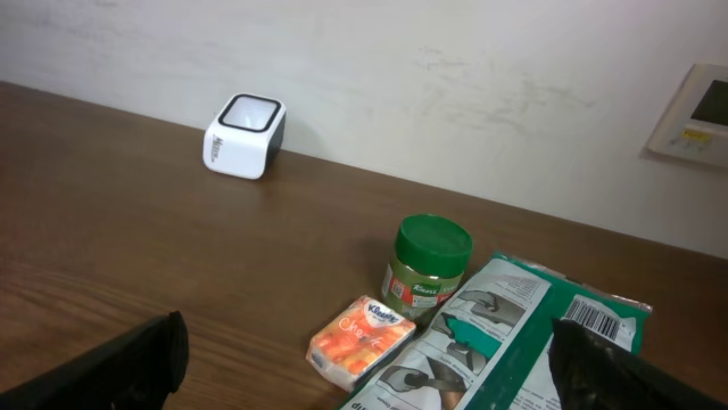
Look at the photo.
Depth of the wall panel at <694, 114> from the viewer?
Options: 512 mm | 185 mm | 308 mm
512 mm
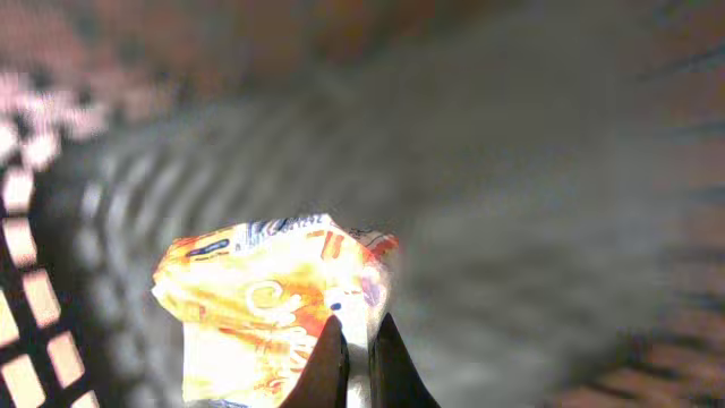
Depth of pixel <595, 156> from the viewer?
Options: 102 mm | 461 mm | 217 mm
217 mm
